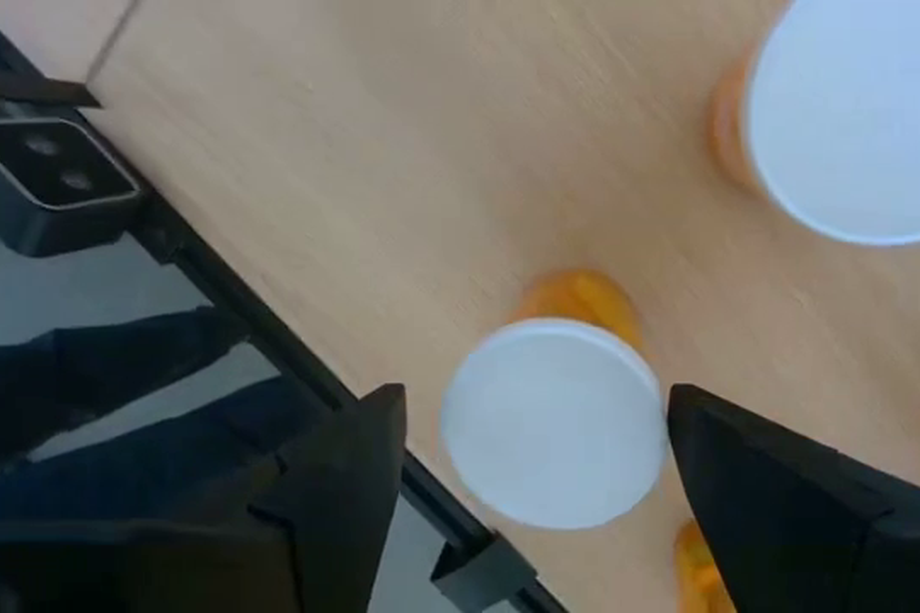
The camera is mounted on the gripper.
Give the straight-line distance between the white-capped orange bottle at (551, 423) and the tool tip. 0.015 m
